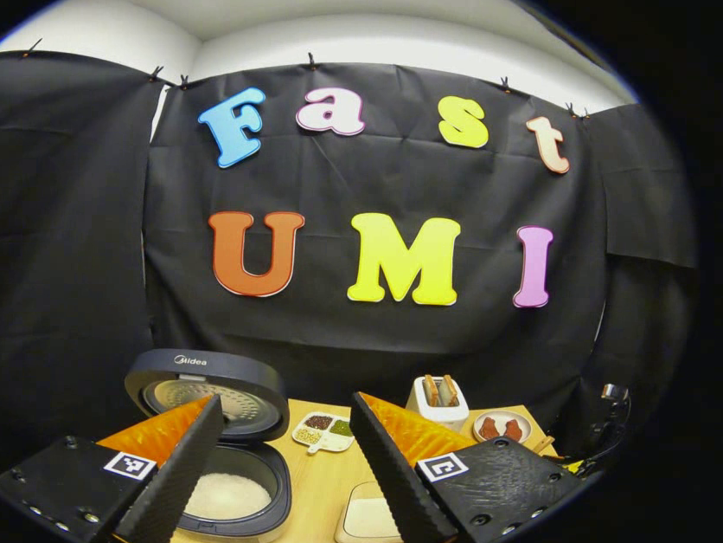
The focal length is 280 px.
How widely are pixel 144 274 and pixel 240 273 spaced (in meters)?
0.377

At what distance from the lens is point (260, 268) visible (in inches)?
31.67

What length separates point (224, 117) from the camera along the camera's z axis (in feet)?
2.425

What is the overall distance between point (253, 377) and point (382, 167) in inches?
29.09

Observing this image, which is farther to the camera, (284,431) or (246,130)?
(246,130)

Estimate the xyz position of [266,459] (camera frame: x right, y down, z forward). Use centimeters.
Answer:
(-12.6, 33.5, 31.9)

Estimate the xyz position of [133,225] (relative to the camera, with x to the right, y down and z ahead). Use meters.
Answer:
(-0.741, -0.188, 0.676)

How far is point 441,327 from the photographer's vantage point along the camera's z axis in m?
0.813

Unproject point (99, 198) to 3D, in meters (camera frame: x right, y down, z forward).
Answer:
(-0.777, -0.275, 0.528)

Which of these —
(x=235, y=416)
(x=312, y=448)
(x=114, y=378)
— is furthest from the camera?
(x=114, y=378)

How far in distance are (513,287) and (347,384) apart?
637 mm

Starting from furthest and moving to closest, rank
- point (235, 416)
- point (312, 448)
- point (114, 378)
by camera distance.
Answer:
1. point (114, 378)
2. point (312, 448)
3. point (235, 416)

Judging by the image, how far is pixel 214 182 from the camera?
0.776 meters

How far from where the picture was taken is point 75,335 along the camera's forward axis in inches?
18.32

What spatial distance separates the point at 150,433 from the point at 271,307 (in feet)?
2.504

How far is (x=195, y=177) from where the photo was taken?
2.516 ft

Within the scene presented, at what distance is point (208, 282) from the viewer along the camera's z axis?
0.792m

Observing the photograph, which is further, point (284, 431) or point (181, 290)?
point (181, 290)

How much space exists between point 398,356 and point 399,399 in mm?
185

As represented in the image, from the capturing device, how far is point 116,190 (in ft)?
1.920

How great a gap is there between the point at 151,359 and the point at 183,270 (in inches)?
26.47

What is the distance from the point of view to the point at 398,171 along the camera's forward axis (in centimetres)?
78.7
